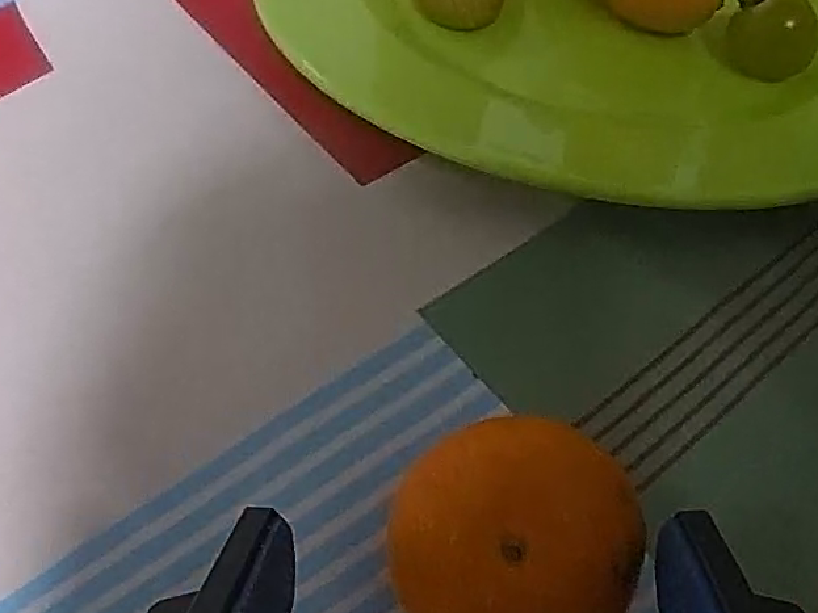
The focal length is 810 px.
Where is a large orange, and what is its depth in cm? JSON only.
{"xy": [517, 529], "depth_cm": 11.1}
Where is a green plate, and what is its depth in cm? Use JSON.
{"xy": [553, 96], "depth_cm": 20.8}
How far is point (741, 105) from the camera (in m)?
0.213
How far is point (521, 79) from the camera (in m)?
0.211
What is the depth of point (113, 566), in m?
0.135
